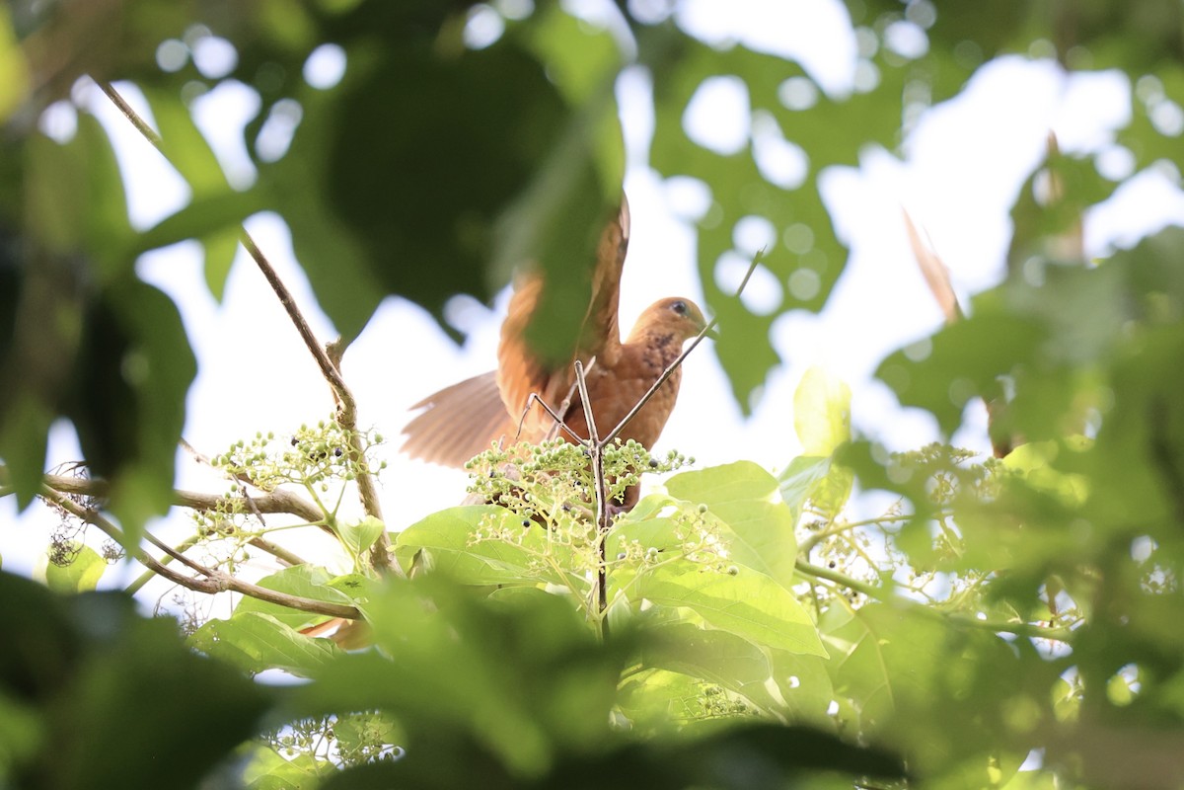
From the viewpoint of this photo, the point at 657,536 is 0.974 m away.
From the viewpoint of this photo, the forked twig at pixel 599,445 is 0.950 m away.
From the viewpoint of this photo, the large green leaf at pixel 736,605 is 0.945 m away.
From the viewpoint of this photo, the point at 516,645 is 0.508 m away.
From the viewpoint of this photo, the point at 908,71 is 0.540 m away.
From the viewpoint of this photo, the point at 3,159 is 0.525 m away.
